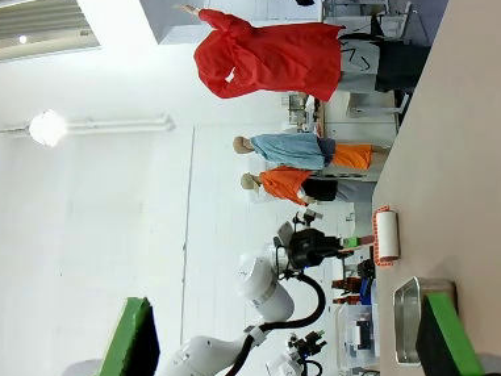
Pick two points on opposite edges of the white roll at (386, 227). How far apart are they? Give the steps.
Real span ~ 10.6 cm
Edges: (386, 210), (388, 259)
Span in pixels = sqrt((388 - 386)**2 + (259 - 210)**2) = 49 px
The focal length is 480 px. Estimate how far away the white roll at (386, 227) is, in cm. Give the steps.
Depth = focal length * real span / span in pixels = 480 * 10.6 / 49 = 103.8 cm
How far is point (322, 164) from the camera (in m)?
4.962
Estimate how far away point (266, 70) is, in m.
2.852
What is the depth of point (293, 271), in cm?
115.2
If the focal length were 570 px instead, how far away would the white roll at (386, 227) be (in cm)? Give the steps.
Depth = focal length * real span / span in pixels = 570 * 10.6 / 49 = 123.3 cm
